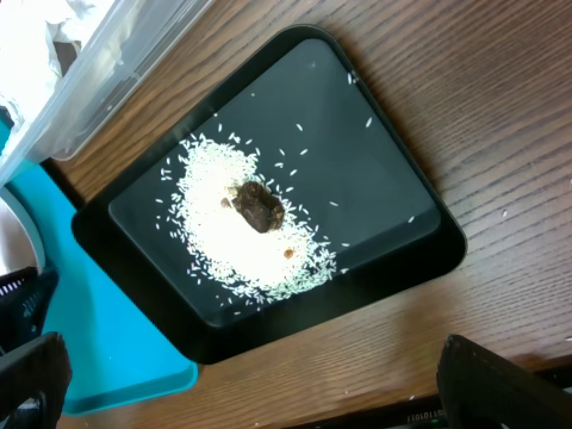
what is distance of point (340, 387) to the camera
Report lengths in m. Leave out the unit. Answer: 0.40
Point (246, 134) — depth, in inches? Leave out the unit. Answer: 11
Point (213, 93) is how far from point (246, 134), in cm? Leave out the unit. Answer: 4
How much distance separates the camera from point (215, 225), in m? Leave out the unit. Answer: 0.33
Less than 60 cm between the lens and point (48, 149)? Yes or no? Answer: Yes
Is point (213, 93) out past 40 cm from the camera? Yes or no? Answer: No
